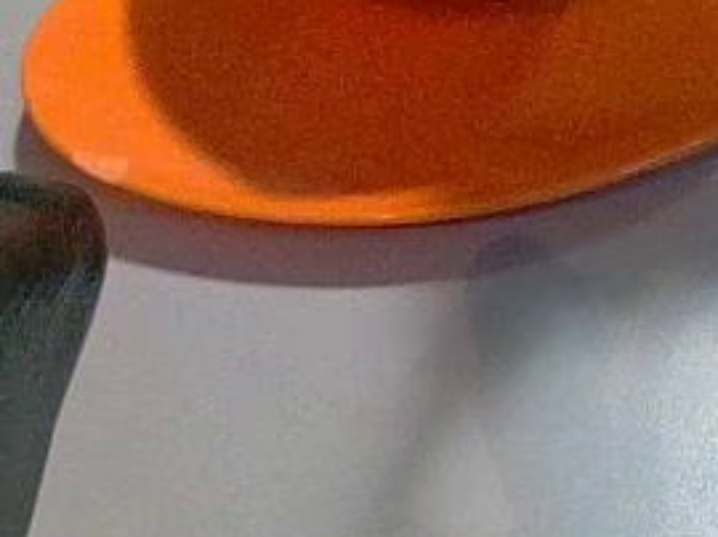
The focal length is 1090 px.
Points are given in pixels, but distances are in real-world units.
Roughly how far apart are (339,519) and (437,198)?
7.6 centimetres

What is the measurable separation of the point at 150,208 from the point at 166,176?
11mm

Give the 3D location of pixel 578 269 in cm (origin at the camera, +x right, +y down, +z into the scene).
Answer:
(4.5, 0.0, 22.5)

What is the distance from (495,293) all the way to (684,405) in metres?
0.045

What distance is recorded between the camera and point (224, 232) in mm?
257

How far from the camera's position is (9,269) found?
8.0 cm

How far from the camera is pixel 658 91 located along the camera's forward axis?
246mm

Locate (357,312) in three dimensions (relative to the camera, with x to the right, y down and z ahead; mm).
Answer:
(0, 9, 232)

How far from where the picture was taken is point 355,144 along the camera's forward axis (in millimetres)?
261

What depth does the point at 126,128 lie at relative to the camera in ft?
0.901

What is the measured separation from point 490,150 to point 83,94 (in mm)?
111

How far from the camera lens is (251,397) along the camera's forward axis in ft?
0.735

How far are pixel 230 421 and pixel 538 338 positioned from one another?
6.3 centimetres

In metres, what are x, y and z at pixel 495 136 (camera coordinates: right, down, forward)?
(0.032, -0.031, 0.251)

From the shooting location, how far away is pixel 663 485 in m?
0.191

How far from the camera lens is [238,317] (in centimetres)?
23.8

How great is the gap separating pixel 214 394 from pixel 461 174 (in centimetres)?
7.3

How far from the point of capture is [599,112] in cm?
24.7
